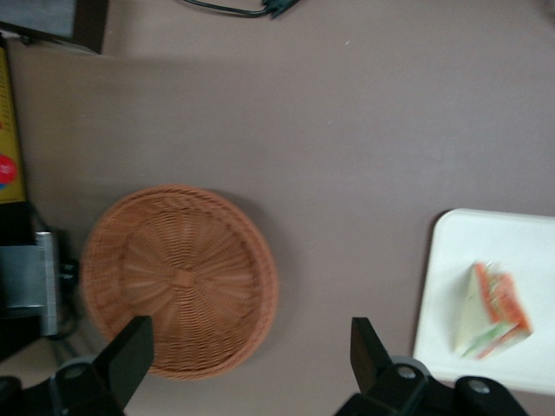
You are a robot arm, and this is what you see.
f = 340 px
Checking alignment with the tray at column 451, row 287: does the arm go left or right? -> right
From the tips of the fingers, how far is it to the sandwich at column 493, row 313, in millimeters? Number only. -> 390
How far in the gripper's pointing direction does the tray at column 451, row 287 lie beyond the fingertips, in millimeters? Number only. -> 328
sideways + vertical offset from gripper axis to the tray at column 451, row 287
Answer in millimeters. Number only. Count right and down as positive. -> (274, 117)
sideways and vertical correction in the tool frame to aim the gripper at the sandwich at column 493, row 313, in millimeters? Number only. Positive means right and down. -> (284, 117)
